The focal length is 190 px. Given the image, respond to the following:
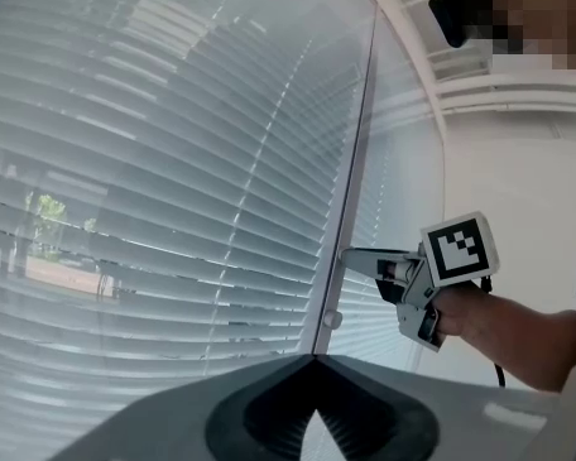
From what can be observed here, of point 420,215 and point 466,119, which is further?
point 466,119

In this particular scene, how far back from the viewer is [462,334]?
0.142m

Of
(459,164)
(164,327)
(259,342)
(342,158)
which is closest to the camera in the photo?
(164,327)

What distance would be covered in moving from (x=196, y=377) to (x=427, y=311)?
10.99 inches

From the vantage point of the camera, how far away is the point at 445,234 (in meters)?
0.150

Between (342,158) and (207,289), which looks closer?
(207,289)

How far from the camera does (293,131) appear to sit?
0.895 feet

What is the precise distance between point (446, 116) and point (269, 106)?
7.766ft

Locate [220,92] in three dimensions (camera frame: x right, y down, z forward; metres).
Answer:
(-0.082, -0.163, 0.202)

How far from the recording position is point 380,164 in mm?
462

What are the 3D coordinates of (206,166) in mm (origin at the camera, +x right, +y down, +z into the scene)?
(-87, -69, 197)

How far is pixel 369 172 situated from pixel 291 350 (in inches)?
16.08

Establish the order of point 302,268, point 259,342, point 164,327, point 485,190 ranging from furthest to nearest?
point 485,190, point 302,268, point 259,342, point 164,327

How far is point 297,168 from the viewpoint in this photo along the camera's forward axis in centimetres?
27.7

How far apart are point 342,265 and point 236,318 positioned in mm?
191

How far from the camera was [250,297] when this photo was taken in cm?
22.6

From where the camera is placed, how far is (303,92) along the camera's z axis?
28.5cm

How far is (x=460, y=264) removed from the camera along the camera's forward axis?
0.136 m

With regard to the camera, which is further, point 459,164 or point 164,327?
point 459,164

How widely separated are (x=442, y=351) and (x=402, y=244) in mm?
981

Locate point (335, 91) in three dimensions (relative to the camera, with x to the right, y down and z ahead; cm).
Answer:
(8.6, -28.0, 33.7)

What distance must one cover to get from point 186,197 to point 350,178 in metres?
0.272

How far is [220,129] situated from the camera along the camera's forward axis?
20.5 cm
